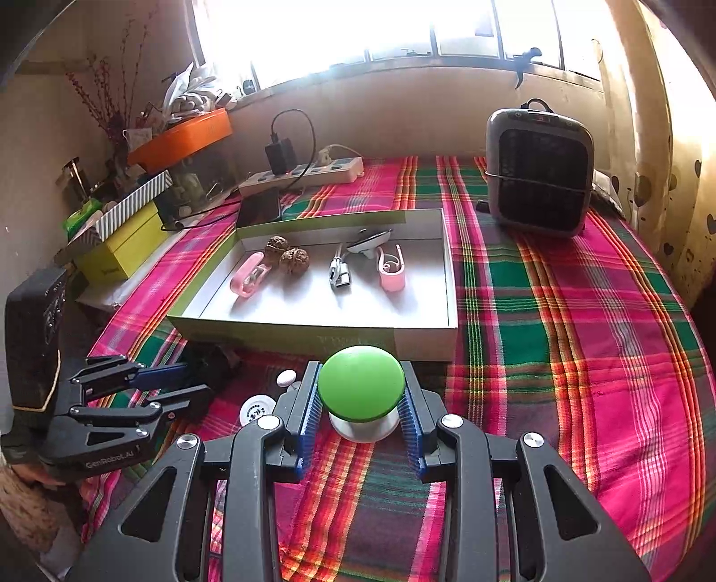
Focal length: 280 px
Of the point at [199, 212] and the point at [560, 305], the shallower in depth is the point at [560, 305].
In the real scene, the point at [362, 189] and the point at [199, 212] are separated by 38.2 centimetres, point to point.
distance from the point at [146, 248] to the point at [560, 305] is roughly 64.5 centimetres
Between the point at [321, 72] and the point at [239, 143], the distance is 28.0 centimetres.
